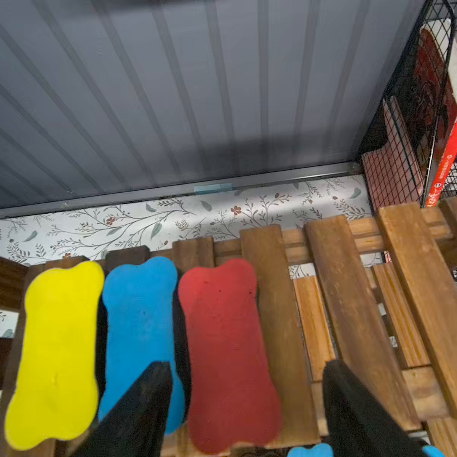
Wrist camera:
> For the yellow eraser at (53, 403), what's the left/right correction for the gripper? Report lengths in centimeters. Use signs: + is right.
-7.9
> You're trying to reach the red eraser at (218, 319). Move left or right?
left
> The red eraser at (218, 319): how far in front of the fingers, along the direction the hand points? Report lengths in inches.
0.8
